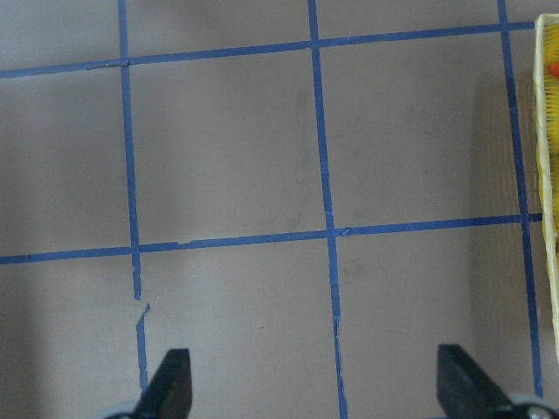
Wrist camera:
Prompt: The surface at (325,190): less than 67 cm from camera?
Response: Yes

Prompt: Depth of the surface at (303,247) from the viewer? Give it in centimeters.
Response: Approximately 49.8 cm

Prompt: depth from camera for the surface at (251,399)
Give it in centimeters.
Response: Approximately 49.4 cm

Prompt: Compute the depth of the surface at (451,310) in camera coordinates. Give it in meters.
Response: Approximately 0.491 m

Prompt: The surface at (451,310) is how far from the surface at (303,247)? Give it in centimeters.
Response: Approximately 19.4 cm

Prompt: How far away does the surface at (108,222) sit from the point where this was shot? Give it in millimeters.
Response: Approximately 506 mm

